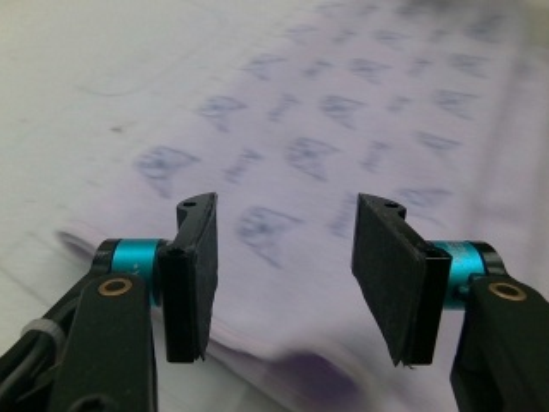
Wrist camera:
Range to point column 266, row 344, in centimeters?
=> 15.6 centimeters.
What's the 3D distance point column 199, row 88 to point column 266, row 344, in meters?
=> 0.178 meters.
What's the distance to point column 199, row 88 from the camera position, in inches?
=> 10.0 inches.
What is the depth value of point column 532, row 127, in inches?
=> 10.7 inches.
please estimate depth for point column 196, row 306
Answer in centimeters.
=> 7.6 centimeters.
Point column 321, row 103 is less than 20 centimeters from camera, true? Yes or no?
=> No.
